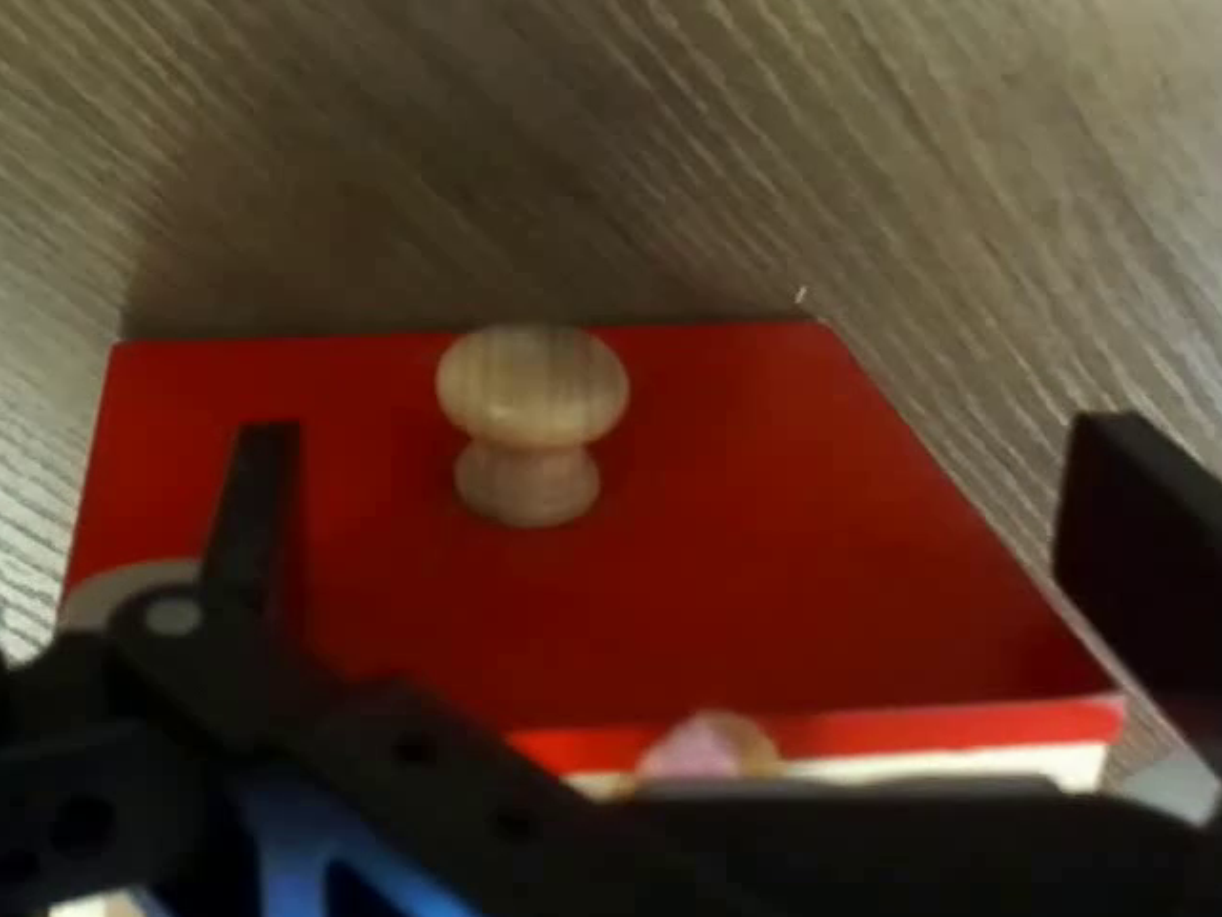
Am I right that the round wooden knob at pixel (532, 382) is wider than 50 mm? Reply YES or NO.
NO
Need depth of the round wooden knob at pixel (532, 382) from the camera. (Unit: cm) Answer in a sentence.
The round wooden knob at pixel (532, 382) lies at roughly 19 cm from the camera.
